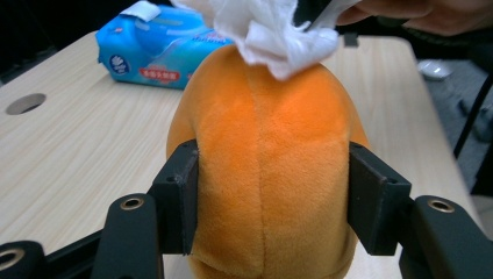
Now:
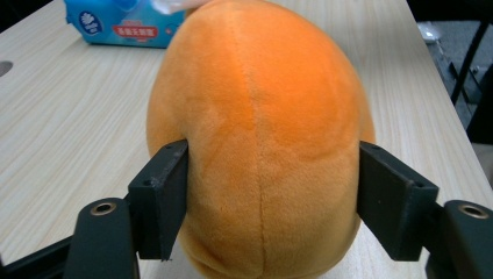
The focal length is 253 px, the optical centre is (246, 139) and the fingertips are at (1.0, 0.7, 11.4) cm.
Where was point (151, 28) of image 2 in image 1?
[174, 73]
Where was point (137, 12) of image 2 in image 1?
[163, 59]
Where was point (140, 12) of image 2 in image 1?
[165, 59]
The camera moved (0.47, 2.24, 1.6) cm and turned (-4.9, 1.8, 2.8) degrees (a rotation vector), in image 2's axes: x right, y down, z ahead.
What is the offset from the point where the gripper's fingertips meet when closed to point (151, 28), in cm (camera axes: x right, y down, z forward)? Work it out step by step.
Same point in image 1: (174, 73)
Lens distortion: small
Corrected for the turn = (174, 73) rotated by (4.9, -1.8, -2.8) degrees = (160, 53)
Shift in y = 53 − 28 = 25 px
Pixels from centre = 53 − 139 = -86 px
Depth = (focal length × move down − pixels from centre × move ahead) / shift = (253 × 2.24 − (-86) × 1.6) / 25 = (566.72 − (-137.6)) / 25 = 704.32 / 25 = 28.2 cm
Right of the camera ≈ -10.7 cm
Down from the camera ≈ -12.5 cm
From the fingertips = (right, down, depth) − fingertips = (-10.7, -12.5, 28.2) − (1.0, 0.7, 11.4) = (-11.7, -13.2, 16.8) cm
Is that point where the fingertips would close? no
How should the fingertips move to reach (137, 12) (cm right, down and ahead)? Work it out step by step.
Same point in image 1: (163, 59)
Lens distortion: small
Corrected for the turn = (163, 59) rotated by (4.9, -1.8, -2.8) degrees = (147, 38)
Shift in y = 38 − 12 = 26 px
Pixels from centre = 38 − 139 = -101 px
Depth = (focal length × move down − pixels from centre × move ahead) / shift = (253 × 2.24 − (-101) × 1.6) / 26 = (566.72 − (-161.6)) / 26 = 728.32 / 26 = 28.0 cm
Right of the camera ≈ -12.2 cm
Down from the camera ≈ -14.3 cm
From the fingertips = (right, down, depth) − fingertips = (-12.2, -14.3, 28.0) − (1.0, 0.7, 11.4) = (-13.2, -15.0, 16.6) cm
Is that point where the fingertips would close? no
